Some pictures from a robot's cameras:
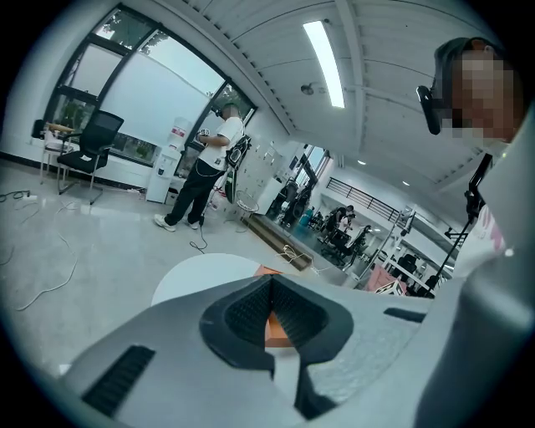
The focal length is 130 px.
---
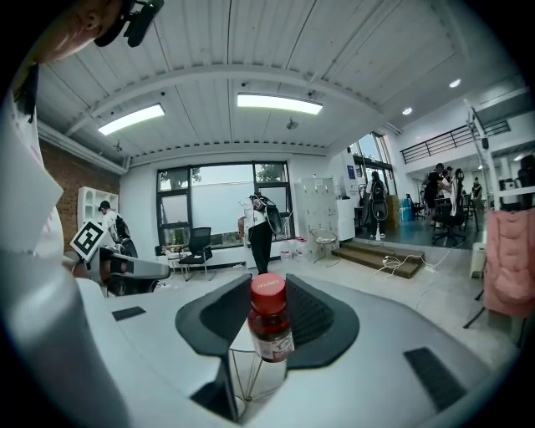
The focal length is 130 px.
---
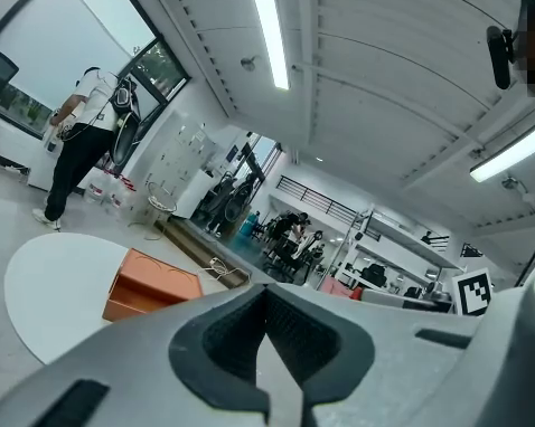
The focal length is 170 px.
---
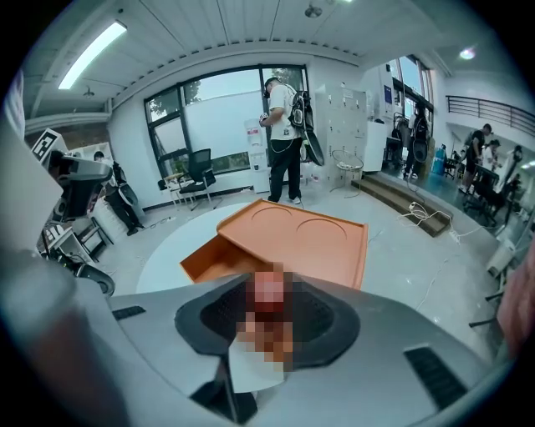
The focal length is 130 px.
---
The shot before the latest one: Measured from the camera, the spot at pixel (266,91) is 2.47 m away.
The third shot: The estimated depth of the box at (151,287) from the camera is 0.36 m.
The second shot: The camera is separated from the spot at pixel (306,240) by 2.72 m.
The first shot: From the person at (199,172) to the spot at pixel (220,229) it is 1.13 m.
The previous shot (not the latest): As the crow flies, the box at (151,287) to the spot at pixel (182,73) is 3.59 m.
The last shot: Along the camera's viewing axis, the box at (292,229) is 0.22 m out.
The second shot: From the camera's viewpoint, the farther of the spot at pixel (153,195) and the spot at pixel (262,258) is the spot at pixel (153,195).
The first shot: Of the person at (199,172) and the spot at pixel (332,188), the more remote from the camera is the spot at pixel (332,188).
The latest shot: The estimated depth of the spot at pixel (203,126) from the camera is 2.25 m.
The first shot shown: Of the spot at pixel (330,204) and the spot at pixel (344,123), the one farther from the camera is the spot at pixel (330,204).
